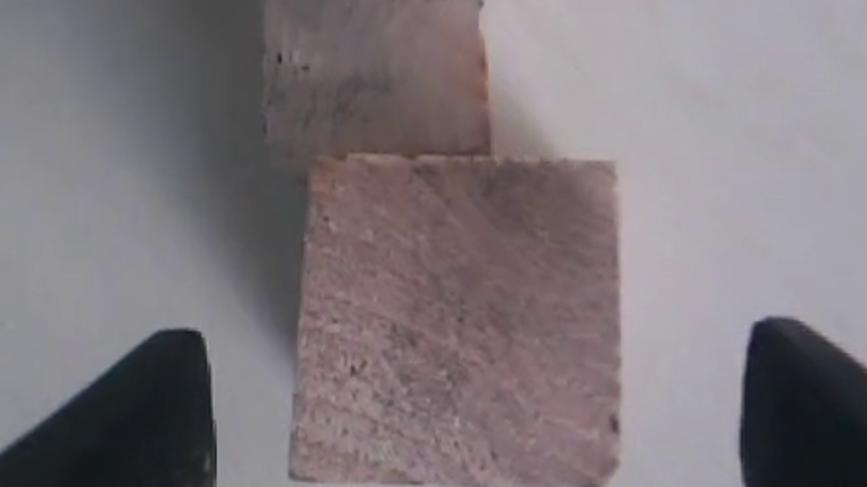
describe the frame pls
Two pinkish-brown, rough-faced blocks sit close together on a pale surface, with dark gripper tips at the lower left and right.
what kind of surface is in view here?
Plain, whitish surface
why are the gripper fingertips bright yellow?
They aren't yellow, the fingertips are black.
How far do you have to raise or lower the gripper, in its own frame, to point straight at the smaller brown cube at 375,46 in inches? Reply in plain English.
I'd say 1.1 inches up.
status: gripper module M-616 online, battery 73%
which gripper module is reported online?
M-616
Sideways move to line up with the smaller brown cube at 375,46, please. (in inches) Reply in plain English.
It's 0.6 inches to the left.
